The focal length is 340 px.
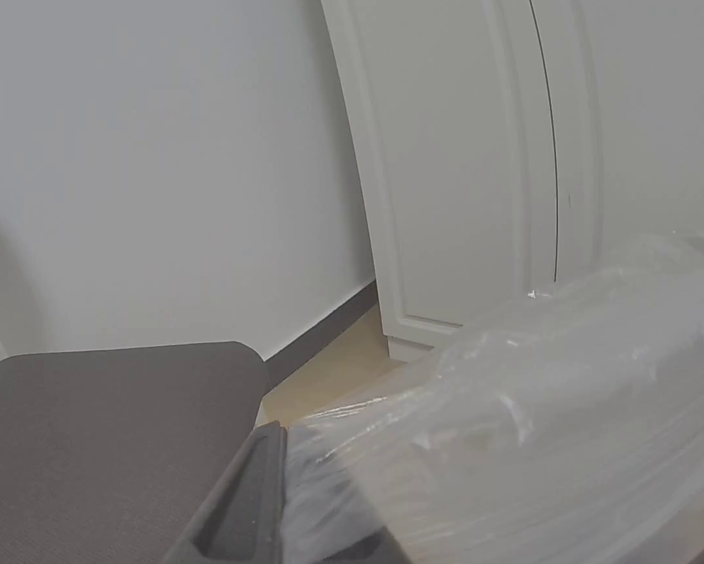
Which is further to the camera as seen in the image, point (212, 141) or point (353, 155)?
point (353, 155)

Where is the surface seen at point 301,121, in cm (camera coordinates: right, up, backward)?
(-12.5, 42.9, -82.9)

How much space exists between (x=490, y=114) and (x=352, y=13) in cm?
33.9

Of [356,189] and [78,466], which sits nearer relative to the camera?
[78,466]

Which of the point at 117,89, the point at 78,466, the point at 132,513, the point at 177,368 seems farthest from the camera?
the point at 117,89

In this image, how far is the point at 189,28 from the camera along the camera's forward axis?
1.747ft

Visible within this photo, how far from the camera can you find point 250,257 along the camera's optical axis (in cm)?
76.2

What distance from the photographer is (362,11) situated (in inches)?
21.49

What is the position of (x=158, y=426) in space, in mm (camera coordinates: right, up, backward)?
(-119, -96, -183)

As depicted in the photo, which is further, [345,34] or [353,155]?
[353,155]

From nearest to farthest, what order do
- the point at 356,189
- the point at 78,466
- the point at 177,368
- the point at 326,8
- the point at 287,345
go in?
the point at 78,466
the point at 177,368
the point at 326,8
the point at 287,345
the point at 356,189

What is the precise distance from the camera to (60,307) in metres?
0.436

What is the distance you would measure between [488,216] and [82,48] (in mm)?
805

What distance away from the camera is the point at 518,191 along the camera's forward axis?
1.836 ft

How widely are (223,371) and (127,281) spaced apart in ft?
1.437

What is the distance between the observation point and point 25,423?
173 millimetres

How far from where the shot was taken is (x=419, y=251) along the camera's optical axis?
0.732m

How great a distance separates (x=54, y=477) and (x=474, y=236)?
2.251 feet

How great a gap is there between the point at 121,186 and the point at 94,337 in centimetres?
28.5

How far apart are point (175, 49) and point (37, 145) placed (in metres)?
0.338

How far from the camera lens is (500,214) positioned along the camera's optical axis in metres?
0.598

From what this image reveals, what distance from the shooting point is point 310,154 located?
0.876 m

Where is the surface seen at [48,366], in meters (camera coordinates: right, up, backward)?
(-0.307, -0.096, -0.254)
